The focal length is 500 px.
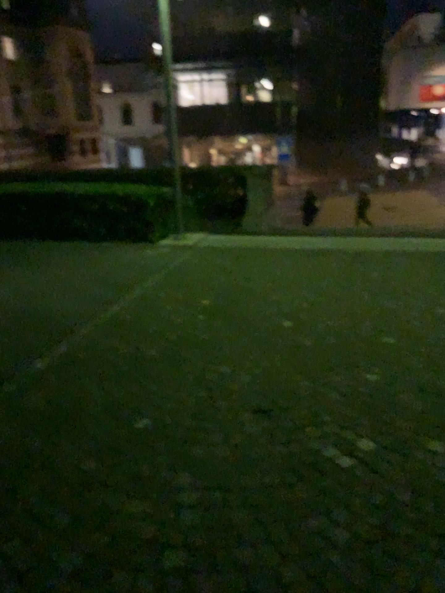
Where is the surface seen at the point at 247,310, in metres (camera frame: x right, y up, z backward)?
(0.22, -0.17, -4.18)

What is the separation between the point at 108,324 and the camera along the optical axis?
13.0ft

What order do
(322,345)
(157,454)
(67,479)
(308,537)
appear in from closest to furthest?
(308,537)
(67,479)
(157,454)
(322,345)

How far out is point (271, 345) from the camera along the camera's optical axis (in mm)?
3516

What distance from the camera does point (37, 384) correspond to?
3.06 meters

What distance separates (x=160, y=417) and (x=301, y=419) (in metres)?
0.74

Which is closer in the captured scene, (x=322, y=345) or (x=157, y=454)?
(x=157, y=454)

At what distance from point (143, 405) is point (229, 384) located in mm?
526

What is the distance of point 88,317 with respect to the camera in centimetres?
410

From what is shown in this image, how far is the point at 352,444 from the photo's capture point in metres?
2.38

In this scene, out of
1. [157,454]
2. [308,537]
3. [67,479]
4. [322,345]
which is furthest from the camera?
[322,345]

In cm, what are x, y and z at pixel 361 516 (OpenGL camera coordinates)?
(54, -87, -193)

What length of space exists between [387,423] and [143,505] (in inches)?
50.1

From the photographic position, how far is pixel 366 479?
2143 mm

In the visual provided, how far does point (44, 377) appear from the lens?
3137 millimetres

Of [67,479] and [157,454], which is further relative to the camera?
[157,454]

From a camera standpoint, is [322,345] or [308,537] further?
[322,345]

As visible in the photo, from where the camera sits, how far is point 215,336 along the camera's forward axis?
369 cm

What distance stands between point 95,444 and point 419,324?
2.54 metres

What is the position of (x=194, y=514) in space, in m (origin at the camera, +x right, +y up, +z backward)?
(-0.10, -0.87, -1.95)

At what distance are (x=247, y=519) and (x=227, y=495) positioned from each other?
0.16 m

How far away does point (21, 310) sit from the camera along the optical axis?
4312 mm

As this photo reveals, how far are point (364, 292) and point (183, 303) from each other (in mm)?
1651
